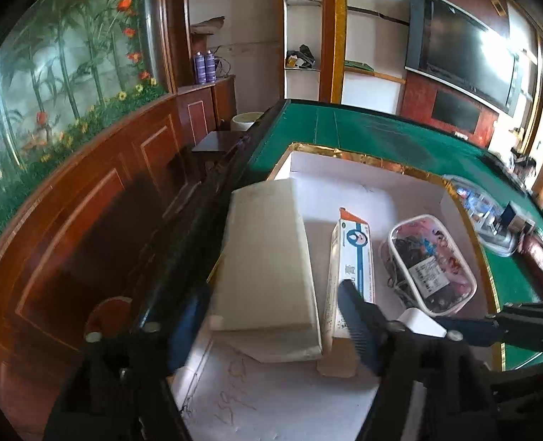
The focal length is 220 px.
> Which is farther from the spot the photo was taken from, the spot near 418,322 or the spot near 98,199?
It's the spot near 98,199.
> Which is farther away in this picture, the spot at 222,40 or the spot near 268,256?
I'd go with the spot at 222,40.
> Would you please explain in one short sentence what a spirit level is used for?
A spirit level is used to check whether a surface is perfectly horizontal or vertical.
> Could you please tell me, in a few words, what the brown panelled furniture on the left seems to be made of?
Dark, polished wood
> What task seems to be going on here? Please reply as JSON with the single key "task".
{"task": "picking up or placing items in a shallow white box with a gripper"}
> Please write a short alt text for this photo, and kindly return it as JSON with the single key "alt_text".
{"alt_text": "A gripper's view of a shallow white box holding a few items, set on a green surface in a room with wooden furniture."}
